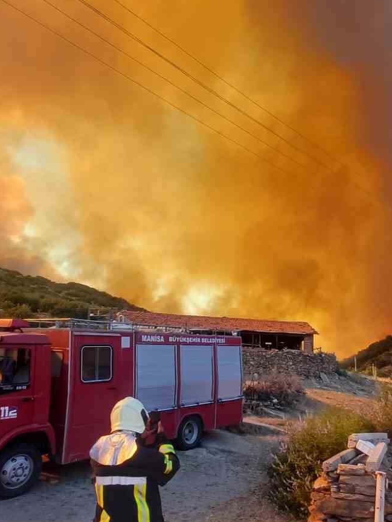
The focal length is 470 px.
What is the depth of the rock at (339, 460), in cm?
494.5
